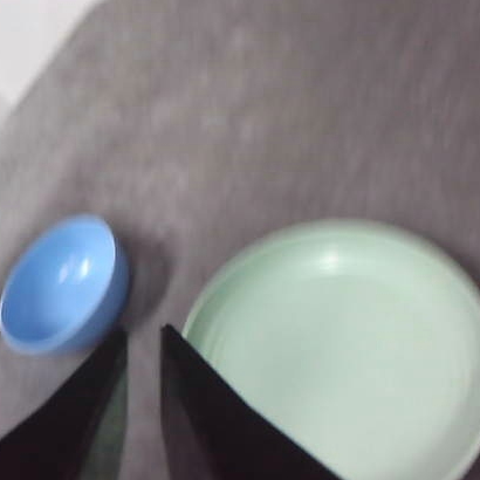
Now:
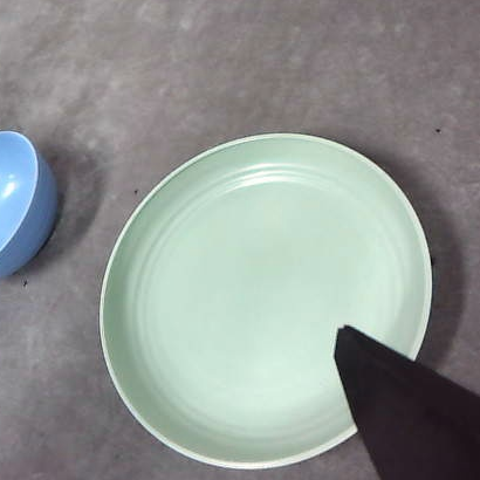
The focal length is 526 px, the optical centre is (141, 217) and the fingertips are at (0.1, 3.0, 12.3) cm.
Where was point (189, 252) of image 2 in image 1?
[256, 334]
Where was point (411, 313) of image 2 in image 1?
[477, 407]
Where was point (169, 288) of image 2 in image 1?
[238, 367]
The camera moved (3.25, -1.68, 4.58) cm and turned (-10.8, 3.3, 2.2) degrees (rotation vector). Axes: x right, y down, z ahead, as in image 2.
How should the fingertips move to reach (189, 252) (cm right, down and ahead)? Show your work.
In image 1: (256, 334)
Lens distortion: small
With the camera's turn undone = (256, 334) rotated by (10.8, -3.3, -2.2) degrees = (225, 229)
Disparity in x = 225 − 189 = 36 px
Pixels from centre = 225 − 141 = 84 px
Depth = (focal length × move right − pixels from centre × move ahead) ÷ disparity = (526 × 3.25 − 84 × 4.58) ÷ 36 = (1709.5 − 384.72) ÷ 36 = 1324.78 ÷ 36 = 36.8 cm
Right of the camera = (x − centre x) × depth ÷ focal length = (189 − 141) × 36.8 ÷ 526 = 3.4 cm
Down from the camera = (y − centre y) × depth ÷ focal length = (252 − 217) × 36.8 ÷ 526 = 2.4 cm
From the fingertips = (right, down, depth) − fingertips = (3.4, 2.4, 36.8) − (0.1, 3.0, 12.3) = (3.3, -0.6, 24.5) cm
Between the fingers? no
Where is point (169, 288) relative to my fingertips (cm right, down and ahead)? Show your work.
In image 1: (238, 367)
Lens distortion: small
With the camera's turn undone = (238, 367) rotated by (10.8, -3.3, -2.2) degrees = (208, 260)
Disparity in x = 208 − 169 = 39 px
Pixels from centre = 208 − 141 = 67 px
Depth = (focal length × move right − pixels from centre × move ahead) ÷ disparity = (526 × 3.25 − 67 × 4.58) ÷ 39 = (1709.5 − 306.86) ÷ 39 = 1402.64 ÷ 39 = 36.0 cm
Right of the camera = (x − centre x) × depth ÷ focal length = (169 − 141) × 36.0 ÷ 526 = 1.9 cm
Down from the camera = (y − centre y) × depth ÷ focal length = (288 − 217) × 36.0 ÷ 526 = 4.9 cm
From the fingertips = (right, down, depth) − fingertips = (1.9, 4.9, 36.0) − (0.1, 3.0, 12.3) = (1.8, 1.9, 23.7) cm
Between the fingers? no
